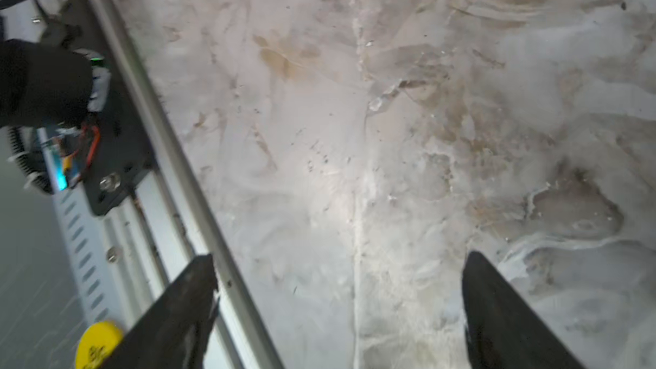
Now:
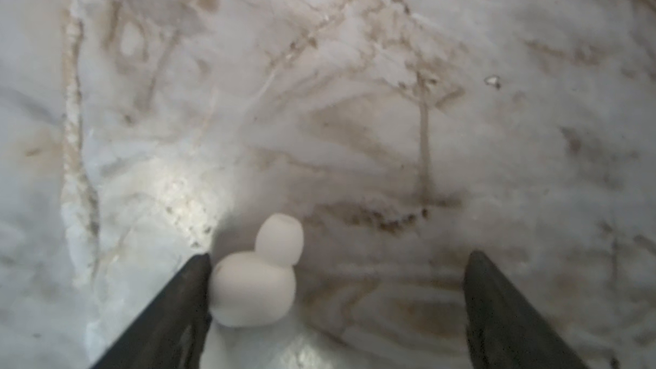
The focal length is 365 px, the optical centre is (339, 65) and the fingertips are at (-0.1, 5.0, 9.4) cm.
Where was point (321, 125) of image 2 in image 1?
out of view
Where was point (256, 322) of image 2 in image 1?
out of view
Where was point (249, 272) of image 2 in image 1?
out of view
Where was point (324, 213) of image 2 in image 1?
out of view
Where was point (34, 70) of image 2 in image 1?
out of view
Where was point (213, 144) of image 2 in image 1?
out of view
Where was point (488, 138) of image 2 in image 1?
out of view
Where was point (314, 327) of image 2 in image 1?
[453, 8]
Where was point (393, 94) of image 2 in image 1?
out of view
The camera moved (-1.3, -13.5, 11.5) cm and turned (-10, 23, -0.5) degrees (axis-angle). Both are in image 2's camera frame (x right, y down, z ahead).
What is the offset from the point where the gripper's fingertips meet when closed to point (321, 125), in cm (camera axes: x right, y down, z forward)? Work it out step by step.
In image 1: out of view, so can't triangulate
Estimated depth ≈ 10.0 cm
Right of the camera = (x - centre x) * depth / focal length = (321 - 339) * 10.0 / 365 = -0.5 cm
Down from the camera = (y - centre y) * depth / focal length = (125 - 65) * 10.0 / 365 = 1.6 cm
From the fingertips = (right, down, depth) - fingertips = (-0.5, 1.6, 10.0) - (-0.1, 5.0, 9.4) = (-0.4, -3.4, 0.6) cm
Is that point where the fingertips would close? no
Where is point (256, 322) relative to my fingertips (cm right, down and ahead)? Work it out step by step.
In image 1: out of view, so can't triangulate
Estimated depth ≈ 9.0 cm
Right of the camera ≈ -2.0 cm
Down from the camera ≈ 6.0 cm
From the fingertips = (right, down, depth) - fingertips = (-2.0, 6.0, 9.0) - (-0.1, 5.0, 9.4) = (-1.9, 1.0, -0.4) cm
Is that point where the fingertips would close? yes
